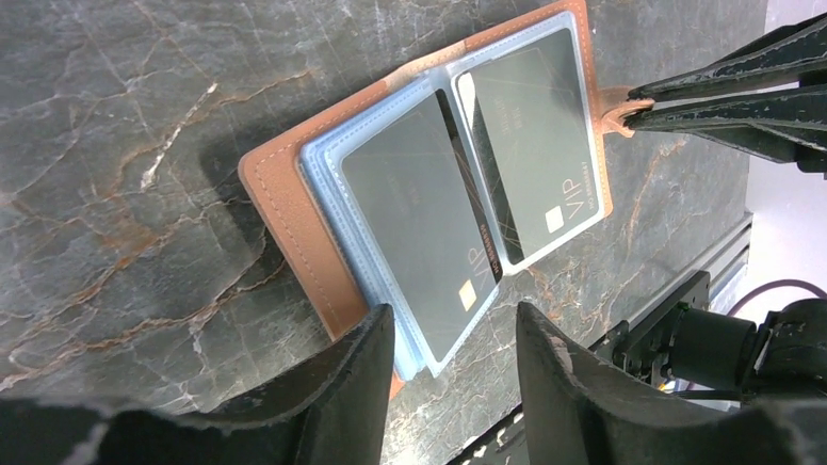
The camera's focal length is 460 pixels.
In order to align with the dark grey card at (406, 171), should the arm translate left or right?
left
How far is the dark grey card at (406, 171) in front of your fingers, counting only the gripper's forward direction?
roughly 4 cm
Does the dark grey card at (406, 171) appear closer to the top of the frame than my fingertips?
yes
